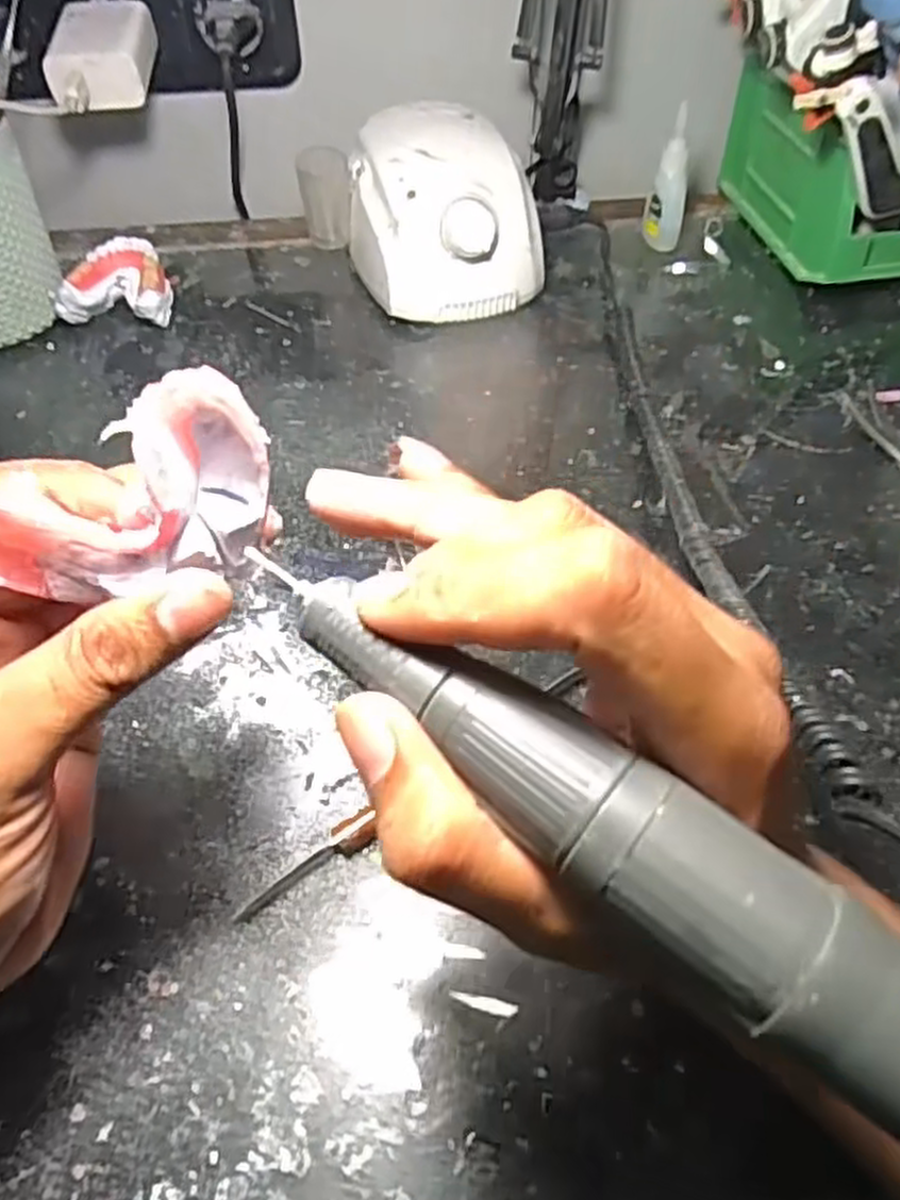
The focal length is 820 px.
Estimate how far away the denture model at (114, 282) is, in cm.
50.5
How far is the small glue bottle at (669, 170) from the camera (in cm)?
53.4
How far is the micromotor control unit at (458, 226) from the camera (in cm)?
51.0
